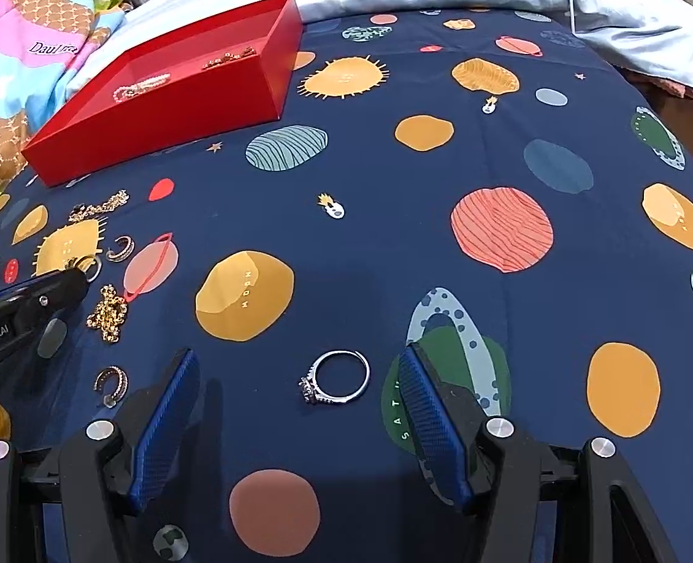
Operator: Where in the image do you see a small earring, and how far from the camera (in cm)?
Robot: [112, 382], 14.0 centimeters
Operator: Pixel [303, 156] to pixel [349, 508], how far in cm? Tell me briefly.
Robot: The distance is about 17.7 centimeters.
Operator: Give the pixel coordinates of a planet-print blue cloth.
Robot: [500, 221]
Operator: Does pixel [140, 544] fall at a range of less than 6 centimeters from the camera? True or false?
Robot: false
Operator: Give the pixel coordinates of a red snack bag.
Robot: I'd need a view that shows the red snack bag, and this one doesn't.
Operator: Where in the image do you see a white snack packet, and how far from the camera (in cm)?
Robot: I don't see the white snack packet anywhere in the frame.
